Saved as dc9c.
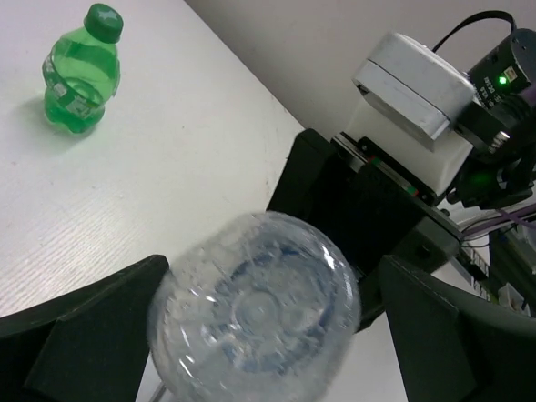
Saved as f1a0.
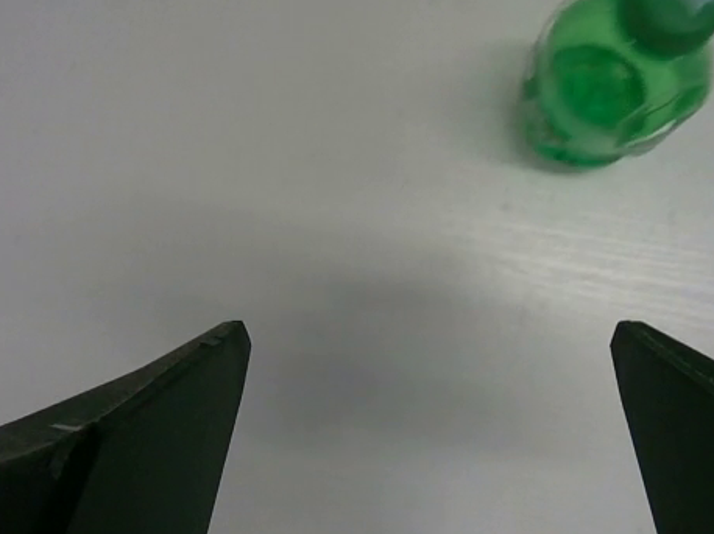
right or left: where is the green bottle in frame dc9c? Left.
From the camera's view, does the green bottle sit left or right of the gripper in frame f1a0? Right.
